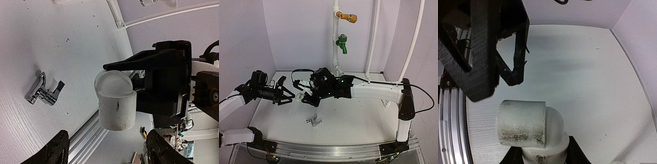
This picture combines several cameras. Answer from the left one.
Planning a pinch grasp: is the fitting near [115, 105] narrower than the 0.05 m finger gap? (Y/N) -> Y
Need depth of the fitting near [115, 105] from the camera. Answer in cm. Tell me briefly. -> Seen from the camera, the fitting near [115, 105] lies at a depth of 9.9 cm.
